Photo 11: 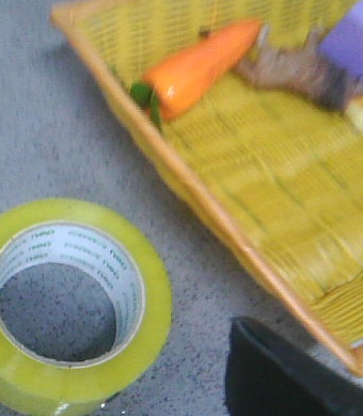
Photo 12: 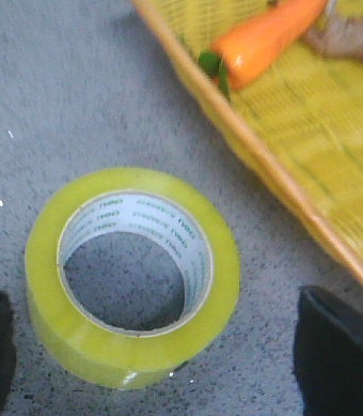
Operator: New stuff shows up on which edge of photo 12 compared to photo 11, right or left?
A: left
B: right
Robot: A: left
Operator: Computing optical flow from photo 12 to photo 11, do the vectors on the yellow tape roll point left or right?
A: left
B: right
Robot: A: left
